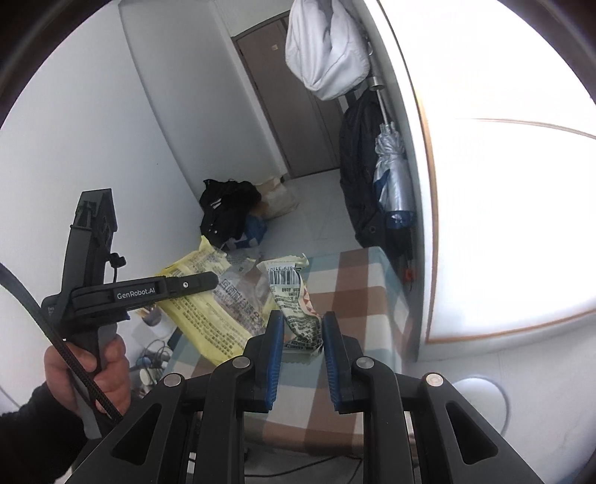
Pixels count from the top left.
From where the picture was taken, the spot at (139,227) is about 1.04 m away.
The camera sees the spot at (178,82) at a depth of 1.20 m.
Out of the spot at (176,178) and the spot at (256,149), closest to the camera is the spot at (176,178).
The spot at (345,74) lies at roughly 0.35 m from the camera.
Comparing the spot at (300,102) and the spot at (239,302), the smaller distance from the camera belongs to the spot at (239,302).
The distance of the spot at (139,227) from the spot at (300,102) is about 2.06 m.
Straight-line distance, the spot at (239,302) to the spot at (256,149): 2.36 m.
